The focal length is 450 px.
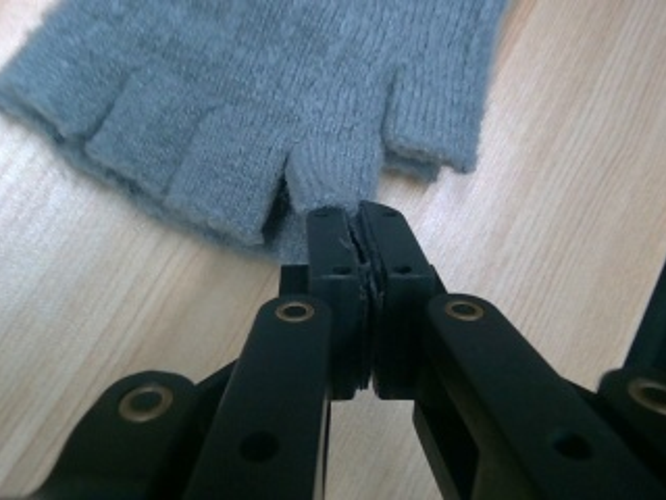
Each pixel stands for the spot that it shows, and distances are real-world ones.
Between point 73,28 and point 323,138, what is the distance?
0.074 m

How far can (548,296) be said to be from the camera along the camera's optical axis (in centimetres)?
14.3

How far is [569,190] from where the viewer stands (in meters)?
0.148

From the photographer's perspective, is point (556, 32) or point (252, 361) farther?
point (556, 32)

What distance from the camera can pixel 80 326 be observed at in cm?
11.3

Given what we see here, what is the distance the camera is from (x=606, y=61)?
0.155m

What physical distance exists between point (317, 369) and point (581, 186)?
0.125 metres

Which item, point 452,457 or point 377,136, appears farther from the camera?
point 377,136

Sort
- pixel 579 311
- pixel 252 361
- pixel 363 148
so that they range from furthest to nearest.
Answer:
pixel 579 311
pixel 363 148
pixel 252 361

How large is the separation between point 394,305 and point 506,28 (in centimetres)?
11.5

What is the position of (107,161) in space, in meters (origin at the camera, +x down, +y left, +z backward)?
(-0.023, 0.059, -0.115)

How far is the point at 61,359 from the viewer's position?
0.111 m

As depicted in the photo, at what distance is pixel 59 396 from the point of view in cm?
11.0

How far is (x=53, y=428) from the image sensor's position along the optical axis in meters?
0.109

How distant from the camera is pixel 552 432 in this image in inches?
2.06

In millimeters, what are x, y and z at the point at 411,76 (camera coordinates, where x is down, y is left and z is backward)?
(-51, -23, -132)

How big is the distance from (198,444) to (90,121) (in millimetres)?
93

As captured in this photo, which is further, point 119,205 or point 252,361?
point 119,205

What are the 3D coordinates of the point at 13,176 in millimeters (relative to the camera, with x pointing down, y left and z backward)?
(-19, 82, -112)

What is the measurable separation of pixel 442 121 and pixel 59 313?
113 mm

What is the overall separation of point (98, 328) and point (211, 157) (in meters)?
0.053

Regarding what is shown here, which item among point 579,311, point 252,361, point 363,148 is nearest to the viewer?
point 252,361

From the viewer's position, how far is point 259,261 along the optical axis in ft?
0.386
